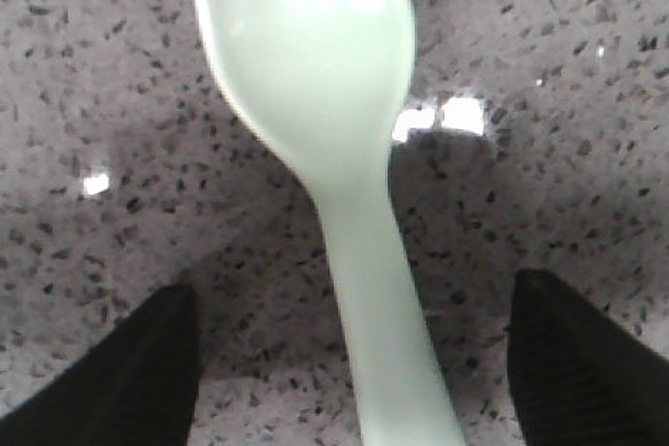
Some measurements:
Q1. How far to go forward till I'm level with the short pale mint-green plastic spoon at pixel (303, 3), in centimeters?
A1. 1.2 cm

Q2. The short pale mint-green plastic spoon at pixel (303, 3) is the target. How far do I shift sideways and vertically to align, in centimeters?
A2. left 0.7 cm and up 5.2 cm

